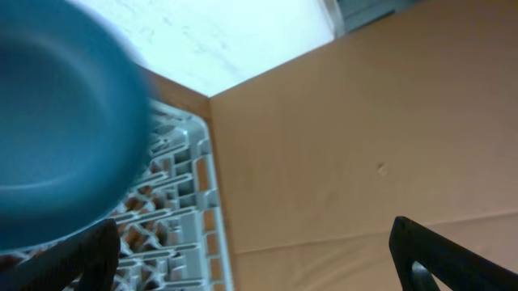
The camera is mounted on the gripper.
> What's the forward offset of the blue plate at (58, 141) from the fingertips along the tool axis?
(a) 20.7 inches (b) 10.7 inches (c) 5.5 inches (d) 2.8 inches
c
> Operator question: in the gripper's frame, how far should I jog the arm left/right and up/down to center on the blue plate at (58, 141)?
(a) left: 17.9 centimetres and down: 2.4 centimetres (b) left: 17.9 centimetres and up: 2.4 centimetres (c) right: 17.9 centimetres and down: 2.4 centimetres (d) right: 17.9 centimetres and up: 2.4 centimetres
a
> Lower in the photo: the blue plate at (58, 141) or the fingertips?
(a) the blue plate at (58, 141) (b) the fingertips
b
